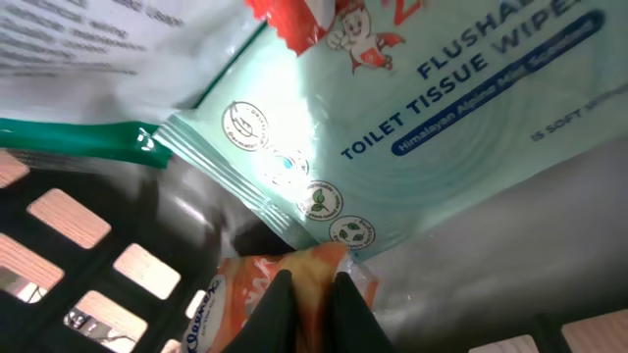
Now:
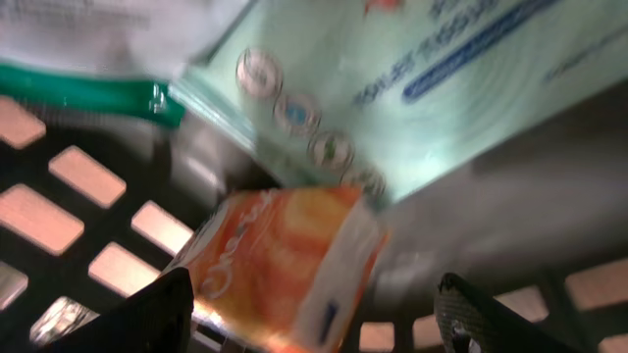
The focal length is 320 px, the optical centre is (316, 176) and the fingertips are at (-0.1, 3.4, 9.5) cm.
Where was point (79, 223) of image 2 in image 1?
[59, 269]
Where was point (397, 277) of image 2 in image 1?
[388, 317]
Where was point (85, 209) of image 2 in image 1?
[66, 253]
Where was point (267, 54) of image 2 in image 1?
[254, 106]
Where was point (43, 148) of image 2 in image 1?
[24, 191]
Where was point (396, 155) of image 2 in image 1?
[386, 207]
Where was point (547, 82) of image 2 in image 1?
[536, 141]
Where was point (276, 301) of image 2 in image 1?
out of view
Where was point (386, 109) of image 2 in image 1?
[374, 163]
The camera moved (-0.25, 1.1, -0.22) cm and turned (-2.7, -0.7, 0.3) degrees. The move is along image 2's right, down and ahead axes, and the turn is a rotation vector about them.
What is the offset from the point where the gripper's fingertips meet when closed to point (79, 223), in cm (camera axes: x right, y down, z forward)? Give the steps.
In image 1: (59, 269)
Lens distortion: small
Without the rotation = (59, 269) rotated by (2.7, 0.7, -0.3) degrees = (69, 253)
Shift in y = 253 - 223 = 30 px
Pixels from centre = 253 - 176 = 77 px
Depth = (focal length * move down - pixels from centre * move ahead) / shift = (320 * 1.1 - 77 * (-0.22)) / 30 = (352 - (-16.94)) / 30 = 368.94 / 30 = 12.3 cm
Right of the camera = (x - centre x) * depth / focal length = (79 - 316) * 12.3 / 320 = -9.1 cm
Down from the camera = (y - centre y) * depth / focal length = (223 - 176) * 12.3 / 320 = 1.8 cm
From the fingertips = (right, down, depth) - fingertips = (-9.1, 1.8, 12.3) - (-0.1, 3.4, 9.5) = (-9.0, -1.6, 2.8) cm
Would the fingertips close on that exact spot? no
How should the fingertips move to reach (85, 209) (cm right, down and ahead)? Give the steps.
In image 1: (66, 253)
Lens distortion: small
Without the rotation = (66, 253) rotated by (2.7, 0.7, -0.3) degrees = (75, 238)
Shift in y = 238 - 209 = 29 px
Pixels from centre = 238 - 176 = 62 px
Depth = (focal length * move down - pixels from centre * move ahead) / shift = (320 * 1.1 - 62 * (-0.22)) / 29 = (352 - (-13.64)) / 29 = 365.64 / 29 = 12.6 cm
Right of the camera = (x - centre x) * depth / focal length = (85 - 316) * 12.6 / 320 = -9.1 cm
Down from the camera = (y - centre y) * depth / focal length = (209 - 176) * 12.6 / 320 = 1.3 cm
From the fingertips = (right, down, depth) - fingertips = (-9.1, 1.3, 12.6) - (-0.1, 3.4, 9.5) = (-9.0, -2.1, 3.1) cm
Would the fingertips close on that exact spot? no
